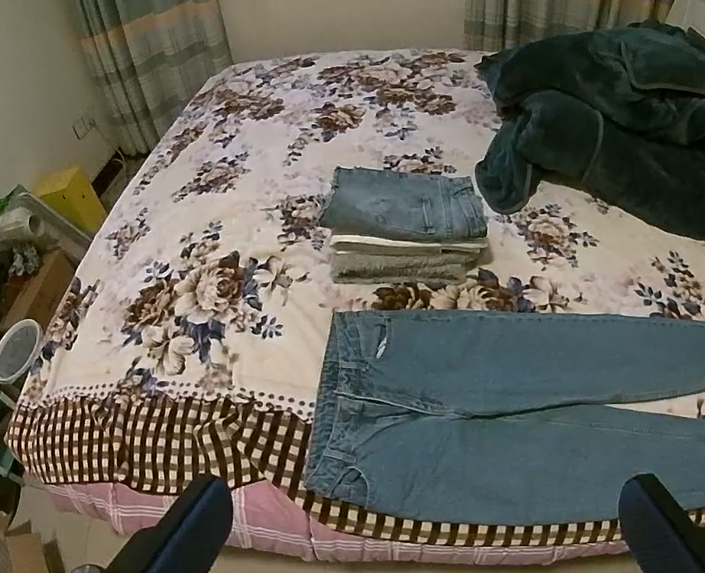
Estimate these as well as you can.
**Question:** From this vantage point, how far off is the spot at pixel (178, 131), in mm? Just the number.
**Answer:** 1614

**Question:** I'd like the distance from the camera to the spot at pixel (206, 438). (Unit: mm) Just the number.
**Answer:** 771

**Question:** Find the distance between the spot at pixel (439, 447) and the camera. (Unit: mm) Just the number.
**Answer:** 714

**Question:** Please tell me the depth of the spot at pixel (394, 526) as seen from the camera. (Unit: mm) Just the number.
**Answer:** 664

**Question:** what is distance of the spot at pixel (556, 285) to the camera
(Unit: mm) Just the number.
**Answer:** 918

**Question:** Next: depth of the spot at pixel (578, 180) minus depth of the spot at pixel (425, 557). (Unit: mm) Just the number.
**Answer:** 382

